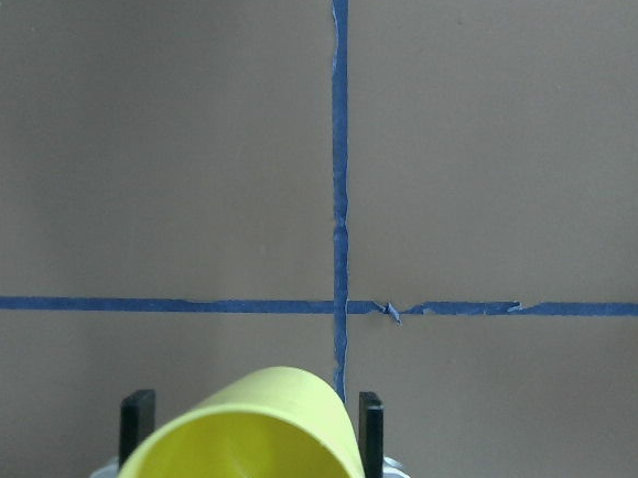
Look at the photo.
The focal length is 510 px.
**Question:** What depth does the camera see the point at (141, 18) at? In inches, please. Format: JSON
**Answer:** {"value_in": 12.6}

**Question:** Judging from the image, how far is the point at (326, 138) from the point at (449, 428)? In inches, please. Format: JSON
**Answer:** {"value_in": 9.1}

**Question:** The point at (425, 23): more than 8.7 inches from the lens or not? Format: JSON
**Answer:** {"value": true}

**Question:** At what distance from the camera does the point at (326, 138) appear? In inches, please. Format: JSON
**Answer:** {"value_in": 13.2}

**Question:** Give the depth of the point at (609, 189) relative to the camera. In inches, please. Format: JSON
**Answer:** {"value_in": 13.3}

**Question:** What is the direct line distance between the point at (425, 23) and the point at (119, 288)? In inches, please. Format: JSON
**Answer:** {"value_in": 10.7}

